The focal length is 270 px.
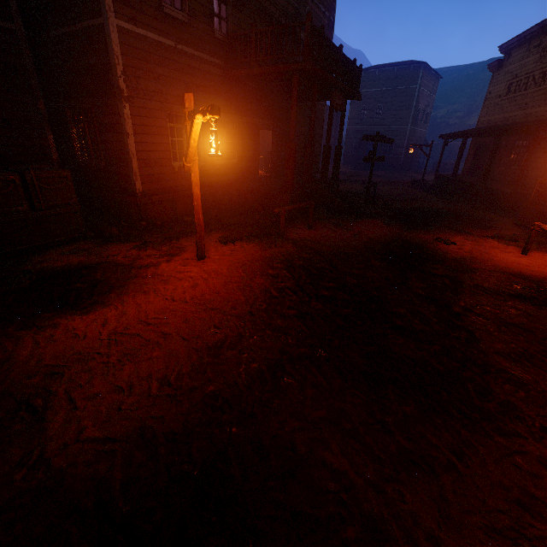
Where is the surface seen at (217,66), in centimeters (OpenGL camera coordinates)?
(-189, 699, -922)

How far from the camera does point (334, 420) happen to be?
2871mm

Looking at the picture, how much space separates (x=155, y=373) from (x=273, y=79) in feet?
37.0

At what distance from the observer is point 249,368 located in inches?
137

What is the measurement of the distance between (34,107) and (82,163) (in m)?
1.68

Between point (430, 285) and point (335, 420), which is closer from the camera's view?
point (335, 420)

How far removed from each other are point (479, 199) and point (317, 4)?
43.5 ft

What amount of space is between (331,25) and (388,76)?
21494mm

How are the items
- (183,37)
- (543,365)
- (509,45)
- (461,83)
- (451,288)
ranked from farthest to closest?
(461,83)
(509,45)
(183,37)
(451,288)
(543,365)

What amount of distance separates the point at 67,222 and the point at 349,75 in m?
11.8

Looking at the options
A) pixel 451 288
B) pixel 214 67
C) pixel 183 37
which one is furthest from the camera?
pixel 214 67

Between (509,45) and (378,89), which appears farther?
(378,89)

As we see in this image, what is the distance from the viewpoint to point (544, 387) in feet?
11.1

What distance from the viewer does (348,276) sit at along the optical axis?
6.06 meters

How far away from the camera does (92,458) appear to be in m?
2.44

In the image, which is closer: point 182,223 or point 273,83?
point 182,223

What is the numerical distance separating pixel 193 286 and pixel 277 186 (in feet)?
23.9

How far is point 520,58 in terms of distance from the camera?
16125mm

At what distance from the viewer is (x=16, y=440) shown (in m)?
2.54

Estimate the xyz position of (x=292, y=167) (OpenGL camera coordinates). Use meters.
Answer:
(0.68, 3.79, -9.73)

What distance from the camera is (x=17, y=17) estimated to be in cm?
697

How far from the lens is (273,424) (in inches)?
110

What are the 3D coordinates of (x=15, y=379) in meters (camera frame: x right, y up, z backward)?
(-3.00, -1.23, -3.18)
